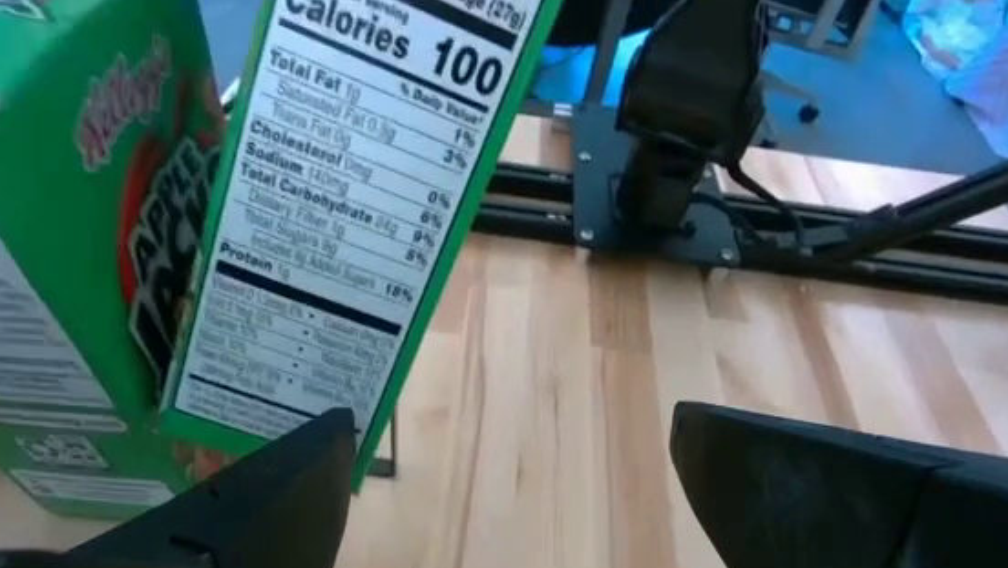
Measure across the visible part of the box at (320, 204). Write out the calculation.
True size ≈ 4.3 cm
Endpoints: (219, 178), (461, 242)
Size in pixels = √((461 - 219)² + (242 - 178)²) = 250 px
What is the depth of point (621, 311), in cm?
43.2
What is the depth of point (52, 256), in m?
0.09
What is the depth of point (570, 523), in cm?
32.3
